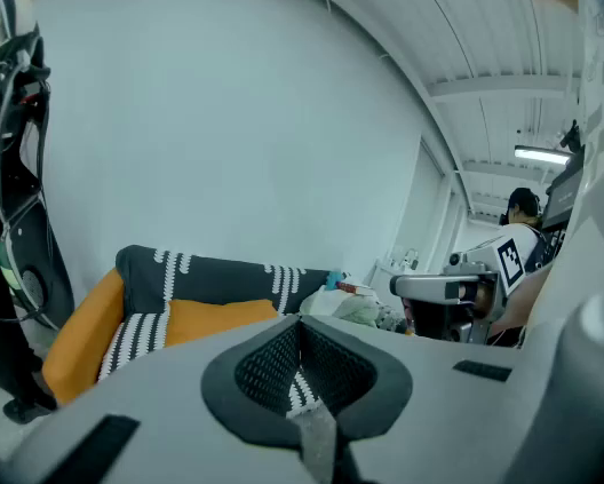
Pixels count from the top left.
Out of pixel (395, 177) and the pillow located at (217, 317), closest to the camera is the pillow located at (217, 317).
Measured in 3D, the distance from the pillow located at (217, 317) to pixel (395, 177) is 71.0 inches.
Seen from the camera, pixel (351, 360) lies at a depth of 2.8 inches.
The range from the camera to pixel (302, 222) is 42.5 inches.
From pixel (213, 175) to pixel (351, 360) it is 34.9 inches.
